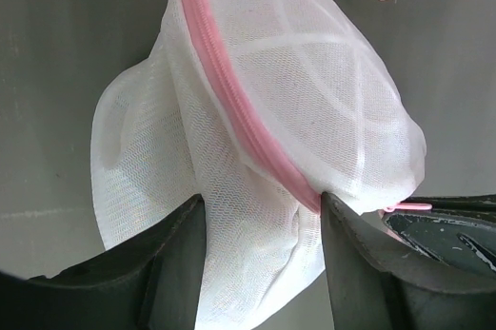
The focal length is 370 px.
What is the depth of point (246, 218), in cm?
14.0
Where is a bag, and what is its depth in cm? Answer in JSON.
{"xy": [261, 106], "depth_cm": 13.1}
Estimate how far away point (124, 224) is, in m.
0.162
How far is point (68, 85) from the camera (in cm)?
19.1
